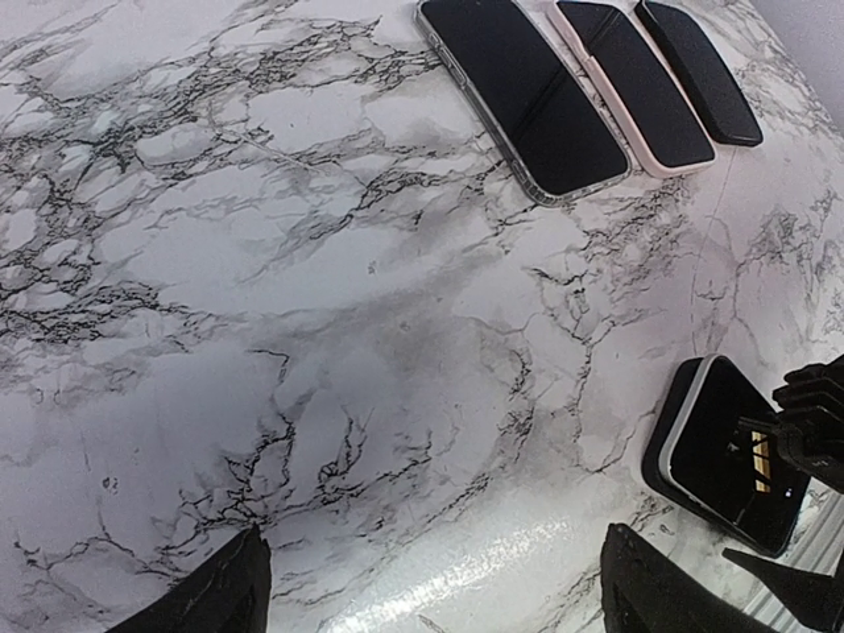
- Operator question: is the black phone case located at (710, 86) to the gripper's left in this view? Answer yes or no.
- No.
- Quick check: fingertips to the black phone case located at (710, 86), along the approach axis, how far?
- 26.6 cm.
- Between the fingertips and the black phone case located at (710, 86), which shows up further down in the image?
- The fingertips.
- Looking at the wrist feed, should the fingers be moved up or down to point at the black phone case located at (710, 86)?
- Up.
